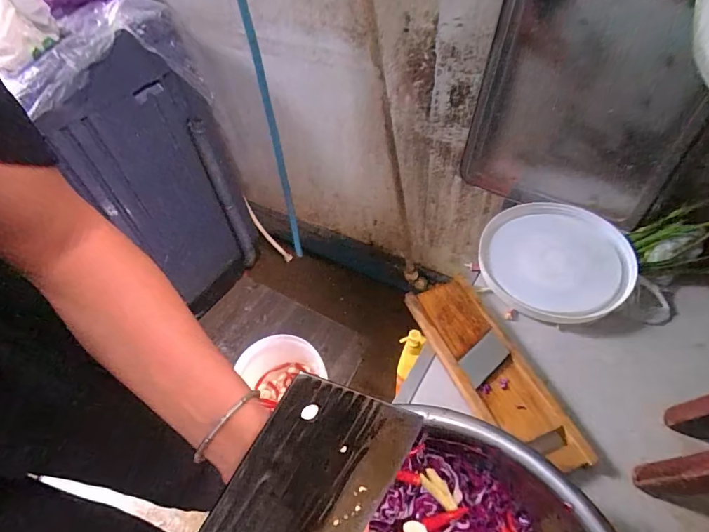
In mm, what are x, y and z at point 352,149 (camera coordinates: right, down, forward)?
(-4, -297, 1020)

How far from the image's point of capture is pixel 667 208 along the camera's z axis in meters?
0.648

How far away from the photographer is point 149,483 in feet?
1.665

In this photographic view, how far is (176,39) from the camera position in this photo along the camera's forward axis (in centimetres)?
88.7

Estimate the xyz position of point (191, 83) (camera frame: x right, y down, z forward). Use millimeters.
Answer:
(-380, -424, 929)

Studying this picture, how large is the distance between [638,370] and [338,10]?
2.614 ft

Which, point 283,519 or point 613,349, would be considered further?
point 613,349

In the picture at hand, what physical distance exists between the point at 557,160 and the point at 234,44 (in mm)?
779

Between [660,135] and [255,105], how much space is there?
88.8 centimetres

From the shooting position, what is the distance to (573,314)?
60.3 centimetres

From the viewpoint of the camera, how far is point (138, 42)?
2.729 feet

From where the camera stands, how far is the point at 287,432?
212 millimetres

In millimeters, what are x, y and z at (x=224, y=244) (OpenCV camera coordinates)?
(-410, -67, 1256)

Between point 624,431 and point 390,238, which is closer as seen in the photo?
point 624,431

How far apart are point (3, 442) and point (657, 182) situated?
3.167 ft

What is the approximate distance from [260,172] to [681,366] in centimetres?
112.4

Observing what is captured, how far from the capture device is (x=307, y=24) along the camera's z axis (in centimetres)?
82.9

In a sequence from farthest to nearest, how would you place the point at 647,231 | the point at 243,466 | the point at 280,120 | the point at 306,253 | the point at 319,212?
the point at 306,253, the point at 319,212, the point at 280,120, the point at 647,231, the point at 243,466

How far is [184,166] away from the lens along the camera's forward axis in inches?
41.44

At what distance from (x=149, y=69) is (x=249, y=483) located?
0.935m

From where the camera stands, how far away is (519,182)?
79.0cm

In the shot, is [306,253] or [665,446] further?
[306,253]

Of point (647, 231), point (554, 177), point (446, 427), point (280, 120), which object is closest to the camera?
point (446, 427)
